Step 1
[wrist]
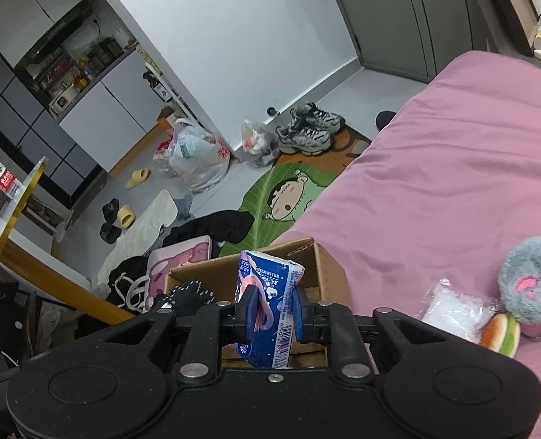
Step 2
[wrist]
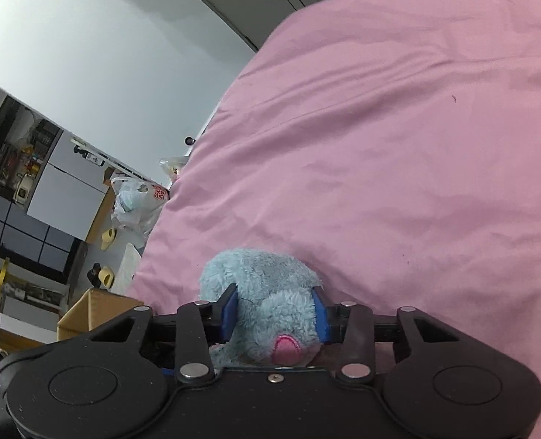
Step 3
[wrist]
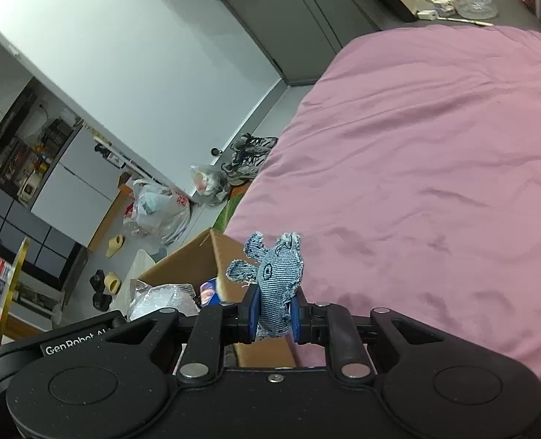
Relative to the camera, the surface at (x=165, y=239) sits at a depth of 1323 millimeters.
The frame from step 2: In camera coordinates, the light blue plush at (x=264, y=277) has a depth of 134 millimeters.
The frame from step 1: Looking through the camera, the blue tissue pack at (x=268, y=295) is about 128 millimeters away.
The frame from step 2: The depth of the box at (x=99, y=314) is 238 millimeters.
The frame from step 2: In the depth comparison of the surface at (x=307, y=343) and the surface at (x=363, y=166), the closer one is the surface at (x=307, y=343).
